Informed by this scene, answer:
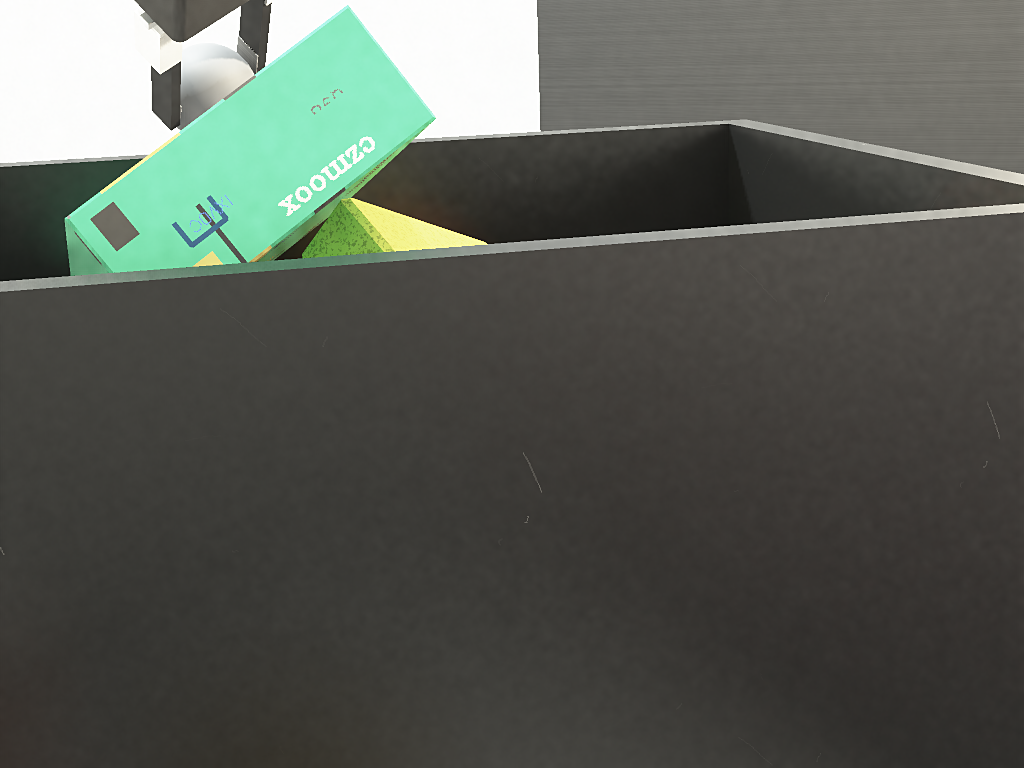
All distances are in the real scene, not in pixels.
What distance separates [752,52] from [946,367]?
1505 millimetres

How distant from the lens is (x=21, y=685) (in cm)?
35.9

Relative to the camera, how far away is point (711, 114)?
188.2cm

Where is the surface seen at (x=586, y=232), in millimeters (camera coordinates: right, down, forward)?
(29, -59, 632)

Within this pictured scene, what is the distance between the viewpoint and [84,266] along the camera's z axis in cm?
45.7

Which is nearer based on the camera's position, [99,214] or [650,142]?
[99,214]

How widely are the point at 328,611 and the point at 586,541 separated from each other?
6.3 centimetres

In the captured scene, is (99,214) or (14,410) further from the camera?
(99,214)

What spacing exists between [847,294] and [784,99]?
1513 millimetres

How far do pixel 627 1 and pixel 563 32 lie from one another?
8.4cm

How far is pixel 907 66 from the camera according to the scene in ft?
5.94

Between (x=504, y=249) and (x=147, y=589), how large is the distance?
110 millimetres

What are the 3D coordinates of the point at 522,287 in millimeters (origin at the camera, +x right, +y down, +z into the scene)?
(2, -22, 369)

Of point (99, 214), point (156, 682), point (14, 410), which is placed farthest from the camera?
point (99, 214)

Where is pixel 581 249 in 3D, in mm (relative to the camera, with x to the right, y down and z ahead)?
(16, -31, 371)

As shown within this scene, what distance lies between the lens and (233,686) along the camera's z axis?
373 mm

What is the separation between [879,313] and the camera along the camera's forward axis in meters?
0.40

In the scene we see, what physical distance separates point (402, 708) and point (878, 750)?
12.9 centimetres

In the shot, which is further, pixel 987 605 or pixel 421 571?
pixel 987 605

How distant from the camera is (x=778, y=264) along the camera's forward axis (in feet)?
1.26

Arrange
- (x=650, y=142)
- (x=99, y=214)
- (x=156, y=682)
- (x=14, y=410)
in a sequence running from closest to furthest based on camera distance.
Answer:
(x=14, y=410) < (x=156, y=682) < (x=99, y=214) < (x=650, y=142)

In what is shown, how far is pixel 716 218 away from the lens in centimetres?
64.5

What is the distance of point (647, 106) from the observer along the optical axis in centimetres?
189.9
